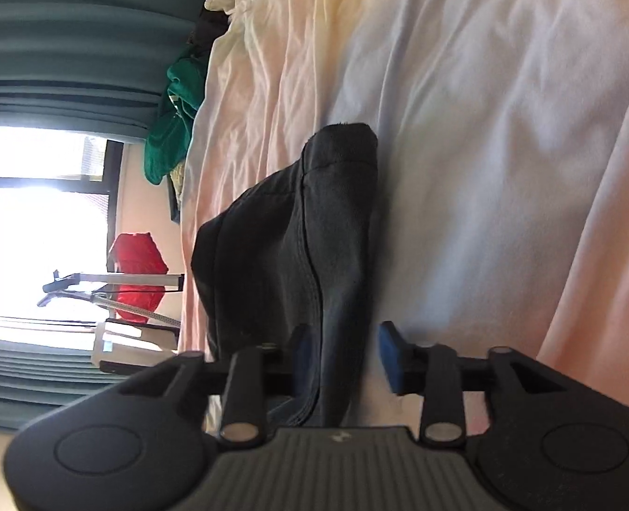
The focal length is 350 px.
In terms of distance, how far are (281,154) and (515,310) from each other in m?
0.262

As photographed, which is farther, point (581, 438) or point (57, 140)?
point (57, 140)

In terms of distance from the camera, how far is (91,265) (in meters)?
1.736

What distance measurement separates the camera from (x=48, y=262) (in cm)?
160.9

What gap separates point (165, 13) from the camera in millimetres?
1262

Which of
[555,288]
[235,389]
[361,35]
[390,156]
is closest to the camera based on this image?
[235,389]

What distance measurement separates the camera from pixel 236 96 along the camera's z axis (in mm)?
458

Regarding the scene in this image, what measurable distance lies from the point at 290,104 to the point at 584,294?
0.301 meters

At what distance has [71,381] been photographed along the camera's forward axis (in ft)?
5.213

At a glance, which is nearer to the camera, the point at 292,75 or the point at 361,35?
the point at 361,35

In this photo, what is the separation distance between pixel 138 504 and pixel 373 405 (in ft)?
0.541

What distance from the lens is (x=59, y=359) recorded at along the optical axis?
1.514 m

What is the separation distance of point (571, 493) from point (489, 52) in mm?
172

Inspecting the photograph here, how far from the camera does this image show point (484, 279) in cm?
13.6

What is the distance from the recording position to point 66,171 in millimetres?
1475

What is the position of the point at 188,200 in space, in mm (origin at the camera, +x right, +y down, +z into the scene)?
(-220, -95, 575)

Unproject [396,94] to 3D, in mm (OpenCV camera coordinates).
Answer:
(48, -96, 189)

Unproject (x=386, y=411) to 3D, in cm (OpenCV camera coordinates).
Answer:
(3.9, 8.7, 17.8)

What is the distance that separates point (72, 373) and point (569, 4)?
89.29 inches

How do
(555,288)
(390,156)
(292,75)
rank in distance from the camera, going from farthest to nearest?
(292,75)
(390,156)
(555,288)

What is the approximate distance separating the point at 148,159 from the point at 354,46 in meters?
1.415

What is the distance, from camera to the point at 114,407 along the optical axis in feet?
0.195

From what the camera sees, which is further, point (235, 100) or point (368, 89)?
point (235, 100)
